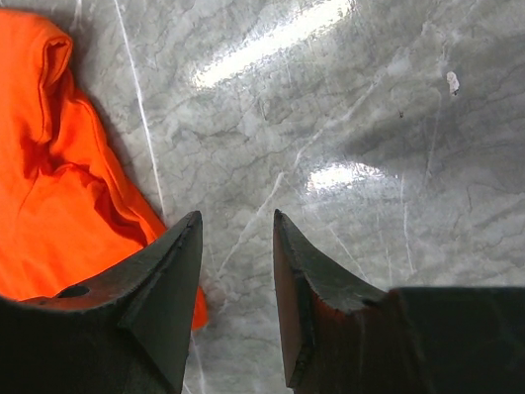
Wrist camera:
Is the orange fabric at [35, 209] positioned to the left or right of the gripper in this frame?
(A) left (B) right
A
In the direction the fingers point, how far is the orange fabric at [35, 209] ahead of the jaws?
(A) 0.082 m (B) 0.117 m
A
